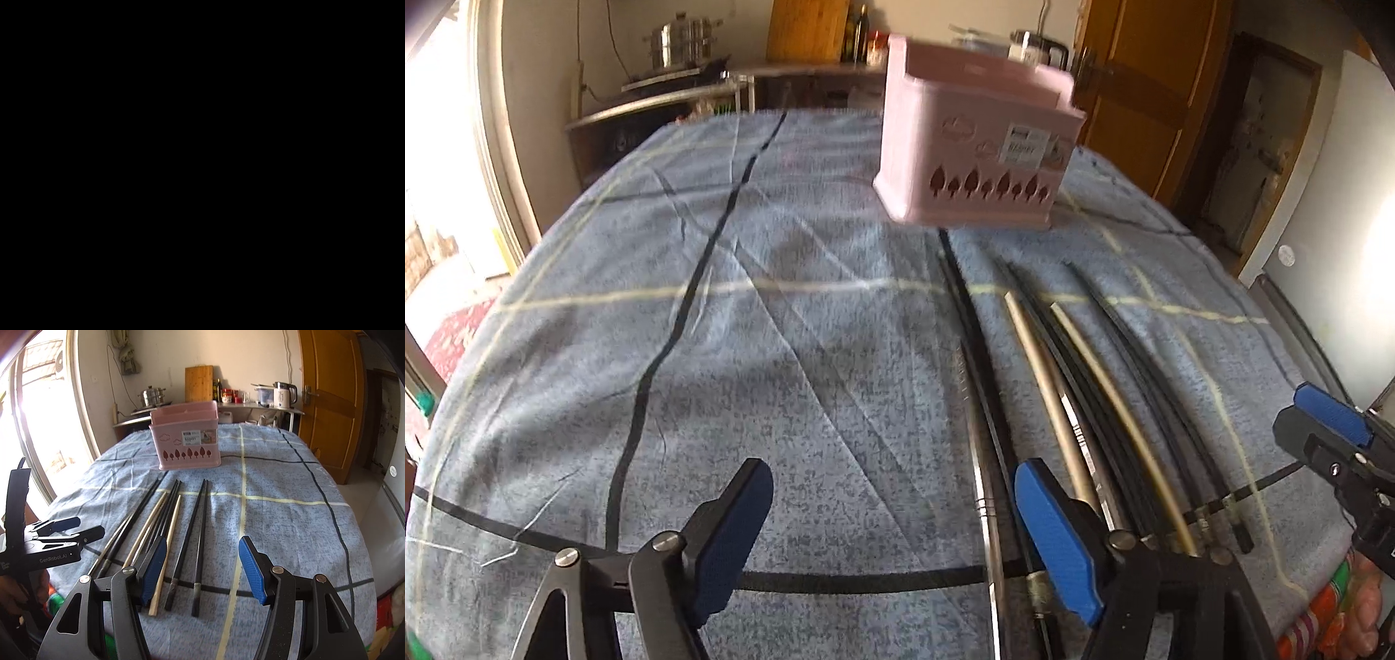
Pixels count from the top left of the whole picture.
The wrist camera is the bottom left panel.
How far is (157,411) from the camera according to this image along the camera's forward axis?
324mm

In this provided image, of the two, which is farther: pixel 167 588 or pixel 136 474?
pixel 136 474

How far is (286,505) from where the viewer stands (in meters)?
0.230

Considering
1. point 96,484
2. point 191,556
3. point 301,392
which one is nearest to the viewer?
point 191,556

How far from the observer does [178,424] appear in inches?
11.36

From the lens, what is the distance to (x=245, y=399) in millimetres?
1285

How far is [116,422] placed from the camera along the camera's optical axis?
4.417 ft

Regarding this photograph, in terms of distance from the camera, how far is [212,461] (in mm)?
346

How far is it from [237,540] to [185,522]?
8.2cm

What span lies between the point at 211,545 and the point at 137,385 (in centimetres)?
206.8

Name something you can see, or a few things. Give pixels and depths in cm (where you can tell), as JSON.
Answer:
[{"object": "pink basket", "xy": [186, 445], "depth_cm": 32.2}, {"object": "chopsticks", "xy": [161, 523], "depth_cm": 23.1}, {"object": "wooden door", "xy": [329, 395]}, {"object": "steel pot", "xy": [151, 396], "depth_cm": 125.2}]

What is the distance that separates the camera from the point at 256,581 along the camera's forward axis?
0.244 ft

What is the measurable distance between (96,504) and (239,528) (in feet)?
0.945

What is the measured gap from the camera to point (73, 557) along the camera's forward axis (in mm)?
112

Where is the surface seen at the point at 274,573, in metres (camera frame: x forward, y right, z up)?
(0.070, 0.039, -0.039)

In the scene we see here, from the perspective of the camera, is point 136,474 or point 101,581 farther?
point 136,474

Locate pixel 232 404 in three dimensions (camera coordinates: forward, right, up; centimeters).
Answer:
(119.8, 27.8, 86.4)

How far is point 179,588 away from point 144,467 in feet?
1.020
